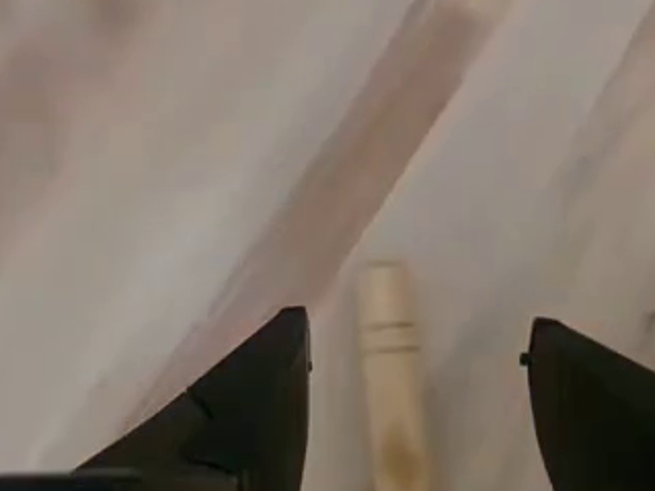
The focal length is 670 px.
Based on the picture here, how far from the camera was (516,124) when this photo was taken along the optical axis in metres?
0.227

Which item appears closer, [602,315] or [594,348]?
[594,348]

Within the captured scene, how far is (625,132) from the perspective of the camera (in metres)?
0.227

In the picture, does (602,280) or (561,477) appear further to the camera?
(602,280)

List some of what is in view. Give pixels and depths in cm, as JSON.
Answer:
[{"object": "trowel", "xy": [397, 426], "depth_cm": 19.5}]

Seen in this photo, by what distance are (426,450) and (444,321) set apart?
42mm

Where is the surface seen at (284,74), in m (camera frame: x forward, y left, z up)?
(0.228, 0.014, 0.058)

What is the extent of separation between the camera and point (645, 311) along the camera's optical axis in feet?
0.709

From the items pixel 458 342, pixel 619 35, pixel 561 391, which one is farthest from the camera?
pixel 619 35

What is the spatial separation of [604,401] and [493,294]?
142 mm

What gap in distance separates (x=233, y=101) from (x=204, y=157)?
0.021 meters

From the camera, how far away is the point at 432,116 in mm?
227

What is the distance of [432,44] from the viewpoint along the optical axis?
23.1cm

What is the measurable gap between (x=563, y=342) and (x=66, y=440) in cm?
16.5

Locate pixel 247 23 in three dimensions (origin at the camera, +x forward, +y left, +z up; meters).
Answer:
(0.231, 0.027, 0.077)

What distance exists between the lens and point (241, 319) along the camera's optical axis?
213 mm

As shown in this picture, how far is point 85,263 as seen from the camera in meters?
0.215

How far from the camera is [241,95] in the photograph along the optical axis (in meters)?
0.226
